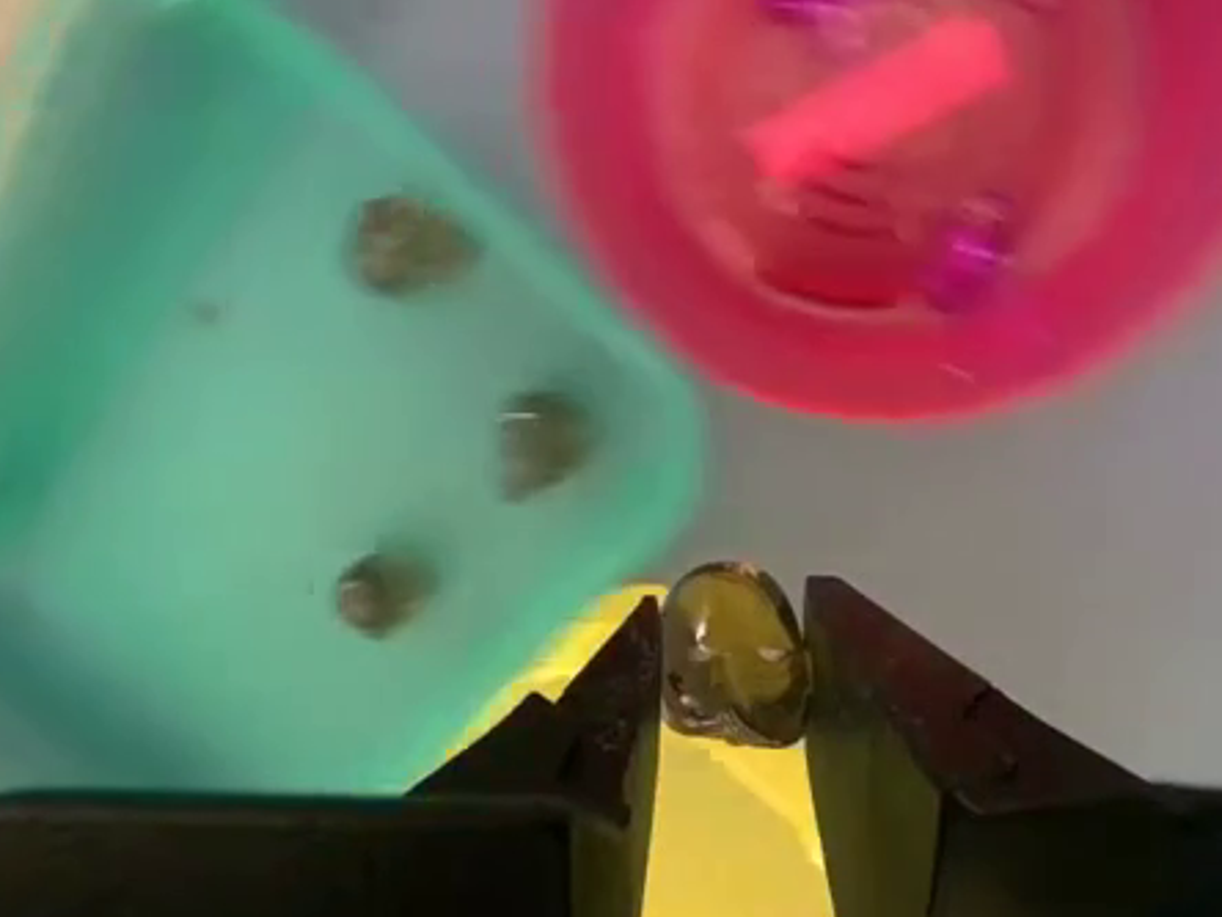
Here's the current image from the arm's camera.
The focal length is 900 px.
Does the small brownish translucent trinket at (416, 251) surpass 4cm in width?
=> Nope.
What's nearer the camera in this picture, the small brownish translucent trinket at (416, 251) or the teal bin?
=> The small brownish translucent trinket.
